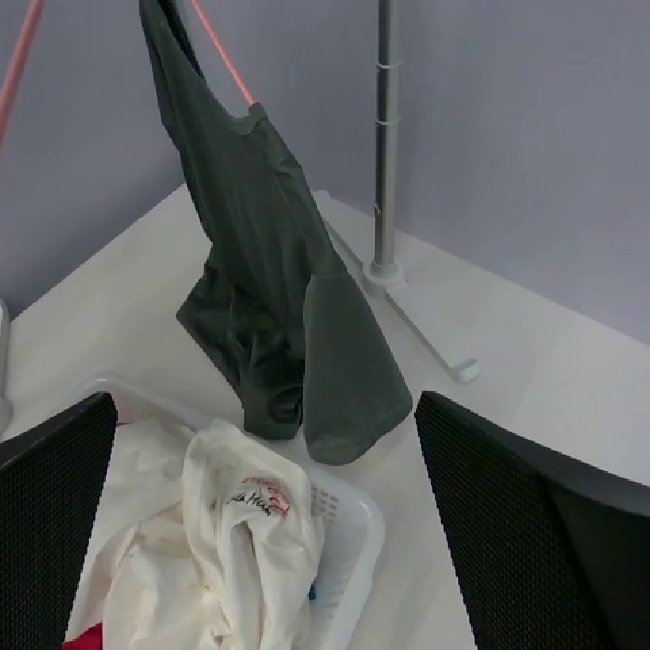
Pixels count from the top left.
Tell me how far into the scene the cloth @ (213,572) sits, measured from the camera.
Answer:
The camera is 410 millimeters from the cloth @ (213,572).
Must the end effector translate rightward to align with the cloth @ (213,572)? Return a boolean.
Answer:
False
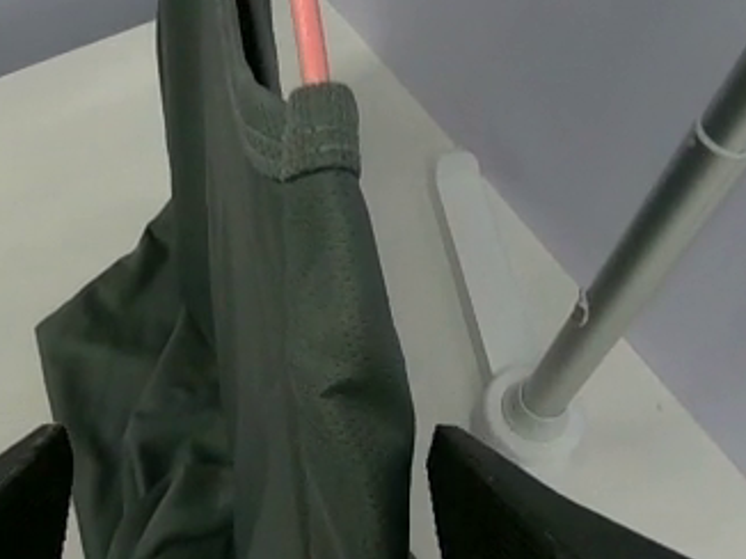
Tell me how far into the scene the cloth @ (207,459) sits, measured from the camera.
Answer:
The camera is 470 millimeters from the cloth @ (207,459).
Must the end effector translate rightward to align with the cloth @ (207,459)? Return a boolean.
Answer:
False
